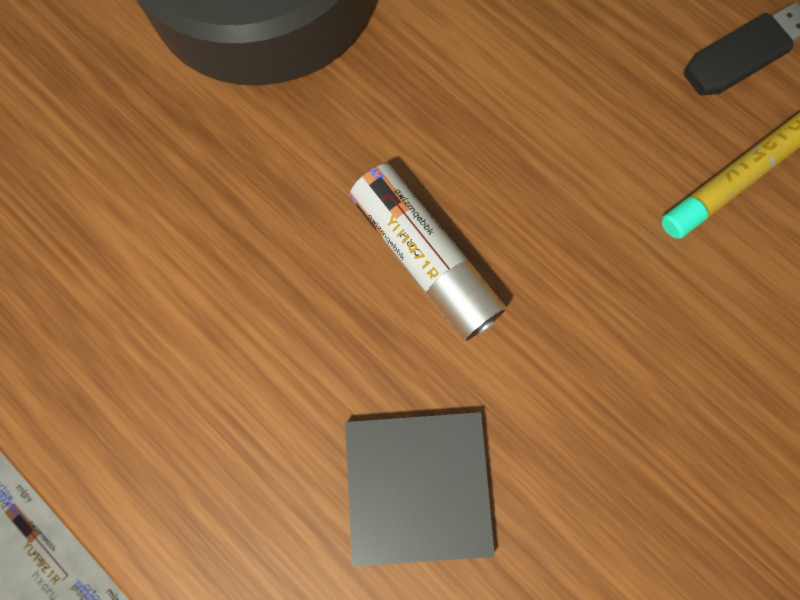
| the tile at pixel <418, 490> depth (from camera) (metres) | 0.218 |
| pixel <163, 163> depth (from camera) (metres) | 0.252 |
| the plug at pixel <744, 51> depth (from camera) (metres) | 0.246 |
| pixel <392, 251> depth (from camera) (metres) | 0.234 |
| pixel <675, 220> depth (from camera) (metres) | 0.231 |
| the battery at pixel <427, 252> depth (from camera) (metres) | 0.222 |
| farther from camera (pixel <400, 457> vs pixel <136, 138>) | pixel <136, 138> |
